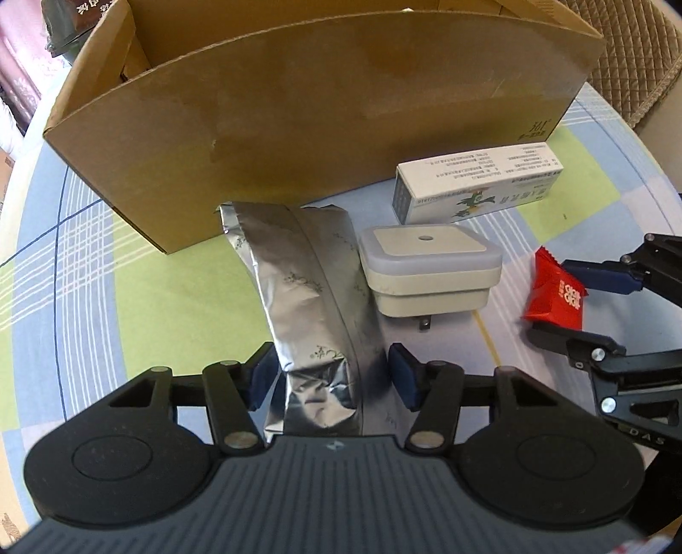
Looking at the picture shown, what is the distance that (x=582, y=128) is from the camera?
0.241 metres

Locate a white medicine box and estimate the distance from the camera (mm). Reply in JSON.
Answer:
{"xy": [481, 183], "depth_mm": 165}

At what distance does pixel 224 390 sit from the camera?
8.0cm

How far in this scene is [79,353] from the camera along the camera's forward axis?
16.6 cm

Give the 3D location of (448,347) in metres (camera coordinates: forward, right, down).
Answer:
(0.167, 0.064, 0.043)

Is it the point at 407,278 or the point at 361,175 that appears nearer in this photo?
the point at 407,278

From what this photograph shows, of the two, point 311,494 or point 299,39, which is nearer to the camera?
point 311,494

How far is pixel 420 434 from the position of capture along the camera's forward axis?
0.200 feet

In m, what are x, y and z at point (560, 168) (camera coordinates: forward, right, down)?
(0.171, 0.157, -0.071)

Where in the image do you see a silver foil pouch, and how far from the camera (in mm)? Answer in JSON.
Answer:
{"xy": [307, 290], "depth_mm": 112}

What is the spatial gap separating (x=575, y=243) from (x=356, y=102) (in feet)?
0.627

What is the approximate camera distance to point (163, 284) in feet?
0.606

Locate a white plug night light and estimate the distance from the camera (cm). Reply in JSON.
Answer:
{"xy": [426, 268], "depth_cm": 12.4}

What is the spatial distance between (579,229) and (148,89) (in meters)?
0.285

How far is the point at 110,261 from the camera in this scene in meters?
0.192

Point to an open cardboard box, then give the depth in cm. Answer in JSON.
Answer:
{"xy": [320, 106], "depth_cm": 12.8}

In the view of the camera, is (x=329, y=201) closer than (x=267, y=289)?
No

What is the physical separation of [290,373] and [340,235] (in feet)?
0.248

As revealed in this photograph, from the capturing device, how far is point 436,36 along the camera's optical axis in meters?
0.104

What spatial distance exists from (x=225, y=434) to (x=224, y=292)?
0.427ft

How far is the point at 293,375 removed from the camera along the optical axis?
97 millimetres
